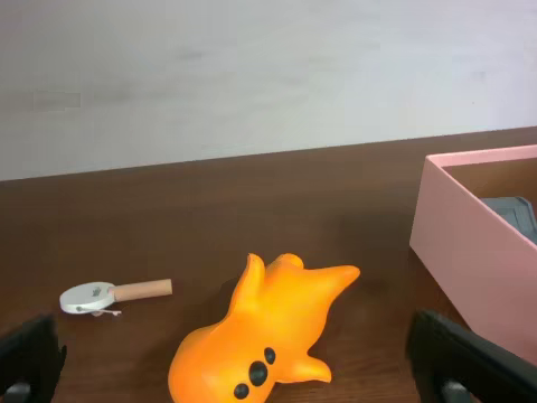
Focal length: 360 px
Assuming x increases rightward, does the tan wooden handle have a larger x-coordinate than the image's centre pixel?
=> No.
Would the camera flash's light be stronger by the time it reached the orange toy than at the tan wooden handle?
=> Yes.
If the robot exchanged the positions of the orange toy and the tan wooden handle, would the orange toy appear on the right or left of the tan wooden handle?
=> Left.
